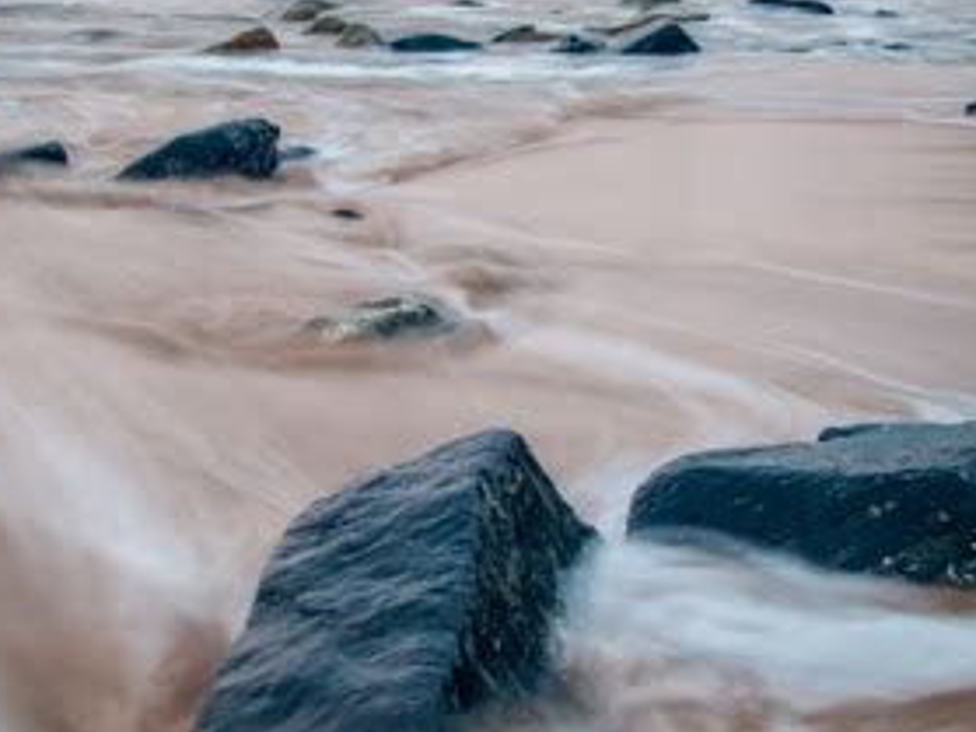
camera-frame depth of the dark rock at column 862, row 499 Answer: 223.4 centimeters
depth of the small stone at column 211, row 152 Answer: 445.6 centimeters
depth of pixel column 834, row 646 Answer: 207.3 centimeters
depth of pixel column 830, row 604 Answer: 214.0 centimeters
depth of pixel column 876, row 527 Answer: 220.6 centimeters
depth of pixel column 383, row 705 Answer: 178.8 centimeters
